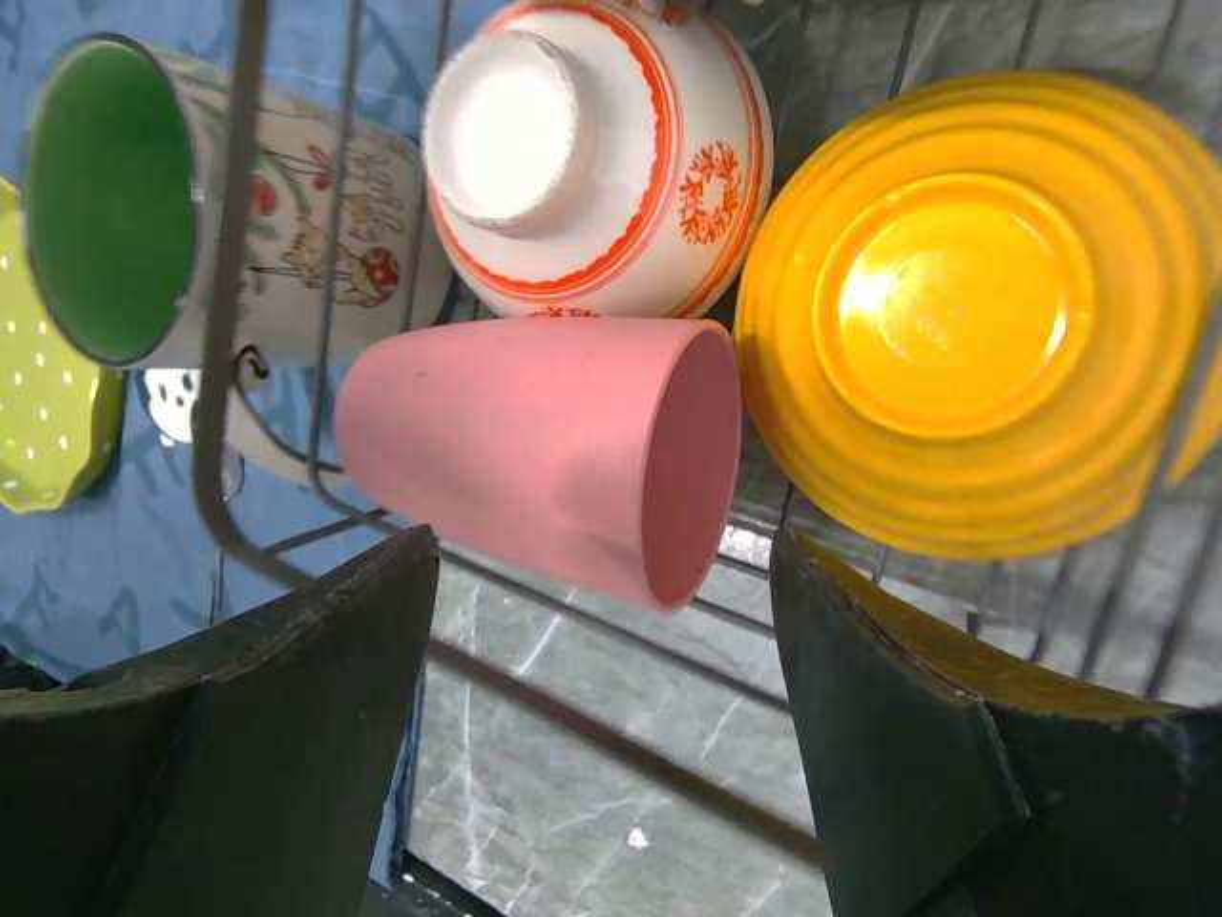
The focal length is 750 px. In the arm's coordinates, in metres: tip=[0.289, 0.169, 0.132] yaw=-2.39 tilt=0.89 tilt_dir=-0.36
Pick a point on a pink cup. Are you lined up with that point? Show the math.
Pink cup: pixel (566, 447)
Where the gripper would land if lowered vertically: (650, 528)
Gap right in the image ≈ -0.021 m
Gap up in the image ≈ 0.017 m
Image right, in the arm's axes = (cos(yaw), sin(yaw)) = (cos(-2.39), sin(-2.39)) = (-0.731, -0.683)
Image up, in the arm's axes = (-sin(yaw), cos(yaw)) = (0.683, -0.731)
Move = gap right × image right + gap up × image up = -0.021 × (-0.731, -0.683) + 0.017 × (0.683, -0.731) = (0.027, 0.002) m
Target = tip + move = (0.289, 0.169) + (0.027, 0.002) = (0.316, 0.171) m
Length of the move = √(0.027² + 0.002²) = 0.027 m
Lined up (within 0.02 m)? 0.027 ≥ 0.02, so no
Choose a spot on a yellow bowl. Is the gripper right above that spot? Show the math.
Yellow bowl: pixel (978, 281)
Where the gripper would land if lowered vertically: (650, 528)
Gap right in the image ≈ 0.063 m
Gap up in the image ≈ 0.054 m
Image right, in the arm's axes = (cos(yaw), sin(yaw)) = (cos(-2.39), sin(-2.39)) = (-0.731, -0.683)
Image up, in the arm's axes = (-sin(yaw), cos(yaw)) = (0.683, -0.731)
Move = gap right × image right + gap up × image up = 0.063 × (-0.731, -0.683) + 0.054 × (0.683, -0.731) = (-0.009, -0.083) m
Target = tip + move = (0.289, 0.169) + (-0.009, -0.083) = (0.280, 0.086) m
Length of the move = √((-0.009)² + (-0.083)²) = 0.083 m
Lined up (within 0.02 m)? 0.083 ≥ 0.02, so no
